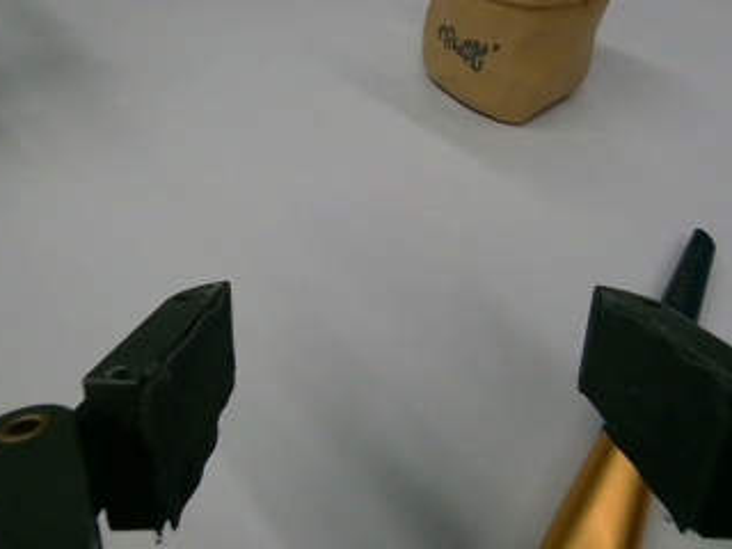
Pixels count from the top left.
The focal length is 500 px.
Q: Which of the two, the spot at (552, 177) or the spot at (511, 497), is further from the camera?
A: The spot at (552, 177).
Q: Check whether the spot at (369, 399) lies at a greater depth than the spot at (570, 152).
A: No.
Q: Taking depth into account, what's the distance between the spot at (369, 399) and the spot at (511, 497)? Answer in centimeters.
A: 5.3 cm.
